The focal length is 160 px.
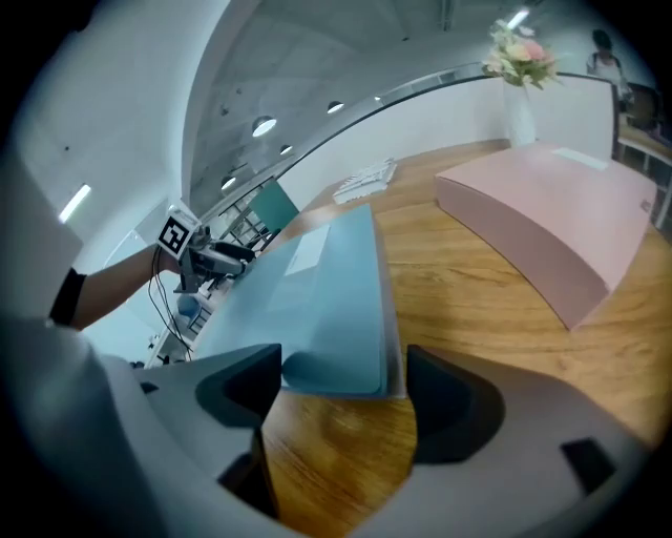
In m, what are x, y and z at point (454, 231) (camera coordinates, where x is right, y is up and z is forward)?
(0.150, 0.047, 0.185)

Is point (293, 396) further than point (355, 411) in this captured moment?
Yes

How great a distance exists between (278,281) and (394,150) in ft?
2.361

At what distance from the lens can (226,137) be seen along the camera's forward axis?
2876 mm

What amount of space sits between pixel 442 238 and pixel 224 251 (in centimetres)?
43.1

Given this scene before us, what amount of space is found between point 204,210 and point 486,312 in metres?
6.144

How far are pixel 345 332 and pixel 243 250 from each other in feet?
1.170

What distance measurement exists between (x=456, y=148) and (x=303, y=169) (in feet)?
2.533

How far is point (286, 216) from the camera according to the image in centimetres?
124.4

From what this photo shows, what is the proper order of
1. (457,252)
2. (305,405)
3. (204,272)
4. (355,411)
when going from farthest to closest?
(204,272), (457,252), (305,405), (355,411)

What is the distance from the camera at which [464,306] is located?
4.74 inches

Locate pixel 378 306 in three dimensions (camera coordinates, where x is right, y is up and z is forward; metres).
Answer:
(0.022, -0.025, 0.094)

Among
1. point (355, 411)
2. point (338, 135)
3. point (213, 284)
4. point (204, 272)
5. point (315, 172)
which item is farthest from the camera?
point (213, 284)

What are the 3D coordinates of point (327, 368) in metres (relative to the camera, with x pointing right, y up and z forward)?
(-0.009, -0.057, 0.079)

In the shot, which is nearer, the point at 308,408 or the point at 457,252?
the point at 308,408

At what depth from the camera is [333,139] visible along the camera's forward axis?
0.631m

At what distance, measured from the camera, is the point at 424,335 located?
0.124 meters

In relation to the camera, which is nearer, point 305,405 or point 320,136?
point 305,405

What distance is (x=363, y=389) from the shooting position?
6.4 cm

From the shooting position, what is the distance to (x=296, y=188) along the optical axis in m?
0.964

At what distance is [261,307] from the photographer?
13.5 cm

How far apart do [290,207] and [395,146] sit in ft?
2.784

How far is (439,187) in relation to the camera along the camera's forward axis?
20.0cm
